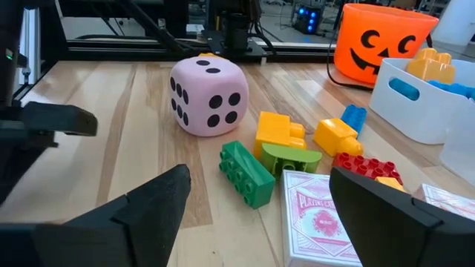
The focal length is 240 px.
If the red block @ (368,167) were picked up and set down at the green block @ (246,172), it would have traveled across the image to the left.
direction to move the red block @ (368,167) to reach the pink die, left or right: left
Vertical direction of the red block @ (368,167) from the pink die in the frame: down
